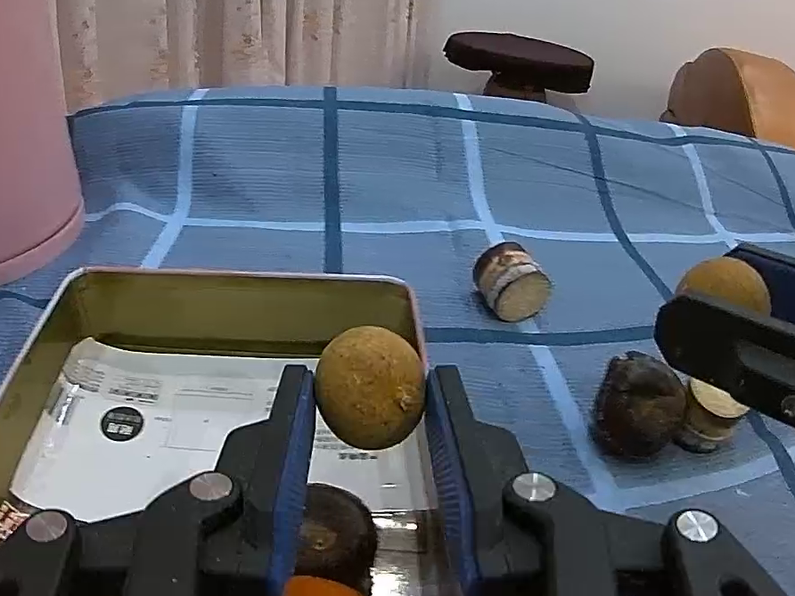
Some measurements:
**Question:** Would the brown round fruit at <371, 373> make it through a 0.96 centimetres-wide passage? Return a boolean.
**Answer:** false

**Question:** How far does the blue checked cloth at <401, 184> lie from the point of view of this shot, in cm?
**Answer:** 37.9

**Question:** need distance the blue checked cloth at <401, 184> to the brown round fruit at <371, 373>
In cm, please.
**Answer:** 27.6

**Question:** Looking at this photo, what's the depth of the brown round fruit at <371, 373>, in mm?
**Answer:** 112

